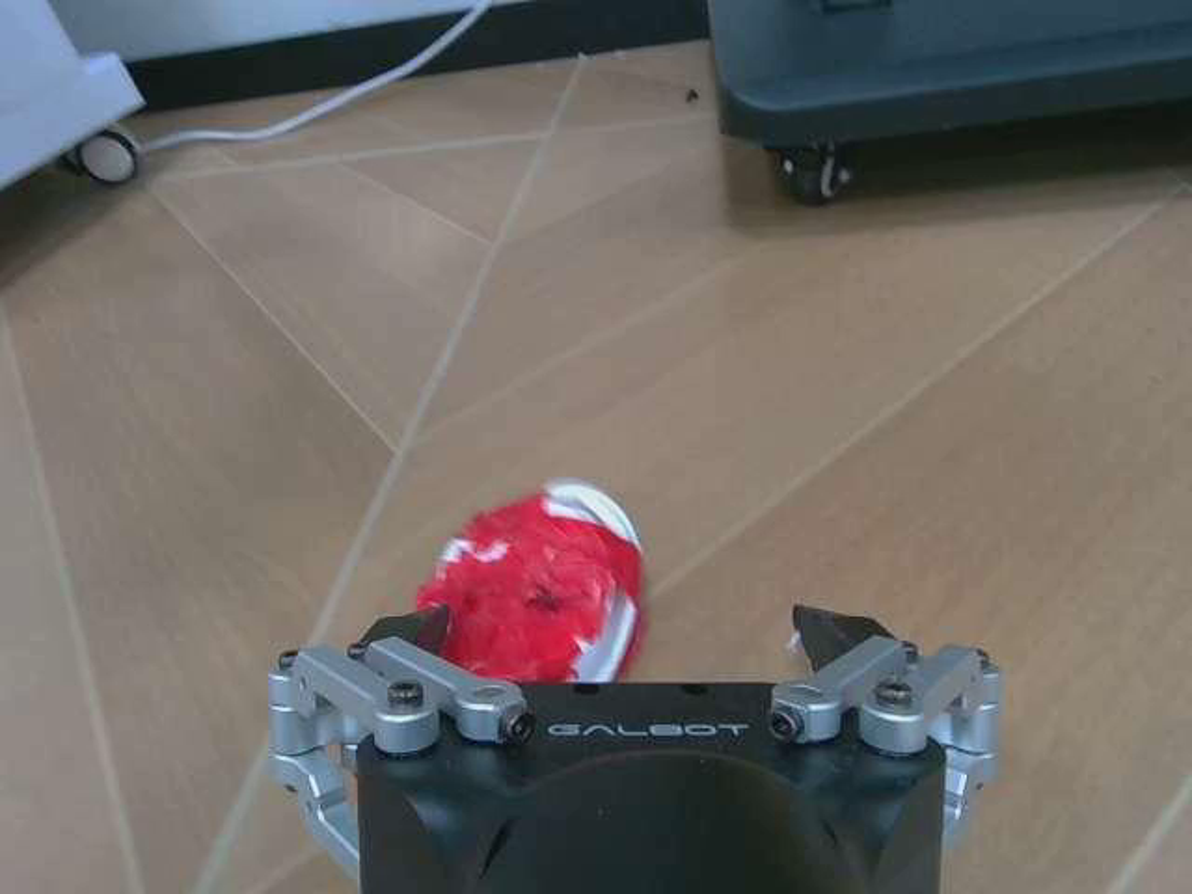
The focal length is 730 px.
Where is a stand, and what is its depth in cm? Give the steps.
Location: (932, 77)
Endpoints: (717, 103), (1157, 103)
Size in pixels = 1157 - 717 = 440 px
Physical size: about 20.7 cm
Depth = focal length * physical size / size in pixels = 730 * 20.7 / 440 = 34.3 cm
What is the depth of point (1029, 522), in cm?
25.2
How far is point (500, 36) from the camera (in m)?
0.778
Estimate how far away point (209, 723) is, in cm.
24.2
